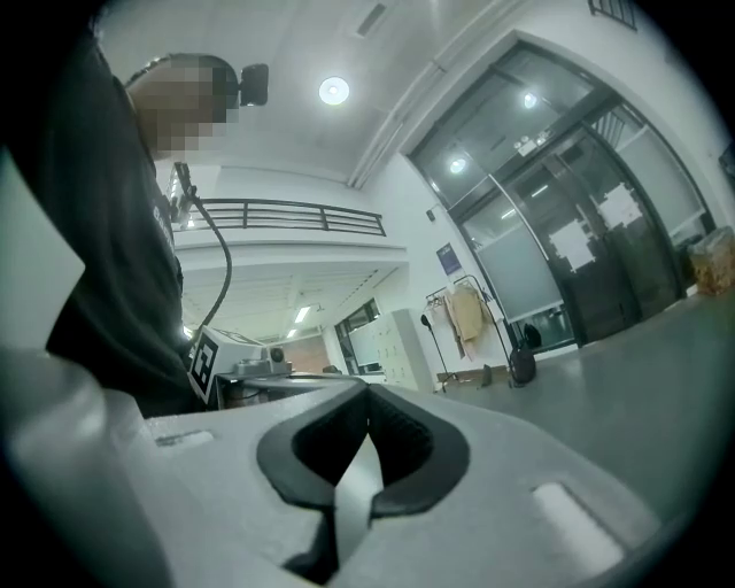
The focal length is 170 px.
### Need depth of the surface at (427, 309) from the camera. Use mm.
2762 mm

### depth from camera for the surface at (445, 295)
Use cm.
240.0 cm

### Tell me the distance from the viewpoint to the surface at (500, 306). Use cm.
226.6 cm

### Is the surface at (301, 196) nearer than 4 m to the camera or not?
yes

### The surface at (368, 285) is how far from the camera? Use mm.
4193 mm

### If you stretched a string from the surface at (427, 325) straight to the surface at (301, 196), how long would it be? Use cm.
318.9 cm

